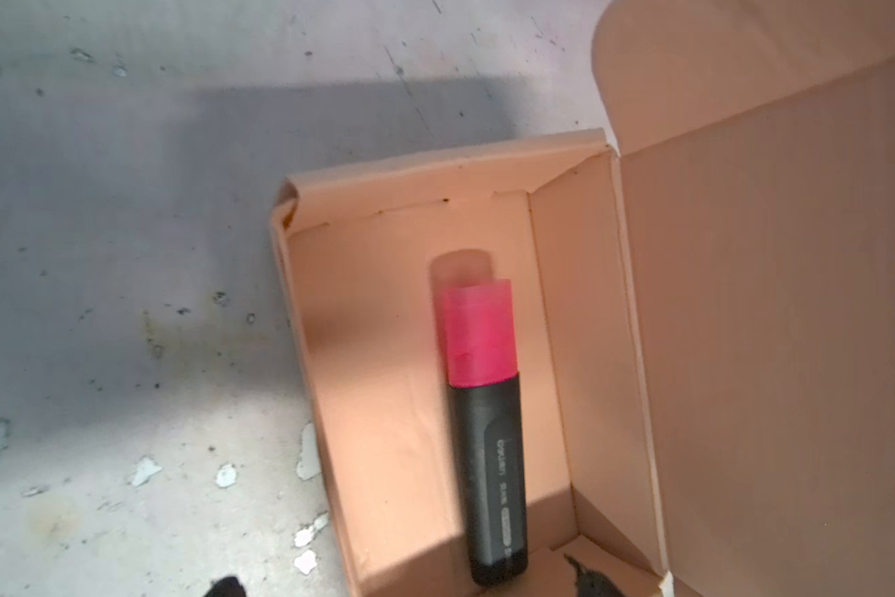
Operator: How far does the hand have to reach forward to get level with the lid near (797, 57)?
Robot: Something like 38 millimetres.
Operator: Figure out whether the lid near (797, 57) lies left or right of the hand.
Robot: Should be right.
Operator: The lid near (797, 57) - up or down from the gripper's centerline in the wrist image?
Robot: Shift up, then it points at the lid near (797, 57).
